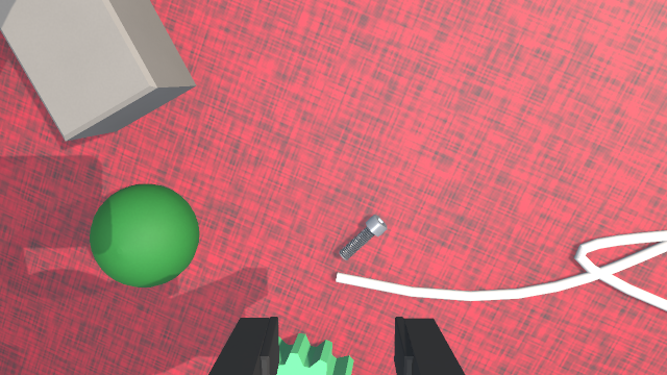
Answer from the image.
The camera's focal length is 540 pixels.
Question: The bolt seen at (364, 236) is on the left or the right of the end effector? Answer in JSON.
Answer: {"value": "right"}

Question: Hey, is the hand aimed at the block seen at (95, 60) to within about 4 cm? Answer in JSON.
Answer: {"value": false}

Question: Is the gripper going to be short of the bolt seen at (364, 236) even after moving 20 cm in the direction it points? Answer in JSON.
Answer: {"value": false}

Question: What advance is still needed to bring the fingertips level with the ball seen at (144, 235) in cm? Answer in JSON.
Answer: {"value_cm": 6.8}

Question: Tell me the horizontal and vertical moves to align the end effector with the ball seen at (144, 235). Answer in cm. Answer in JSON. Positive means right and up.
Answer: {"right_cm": -6.7, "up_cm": 0.3}

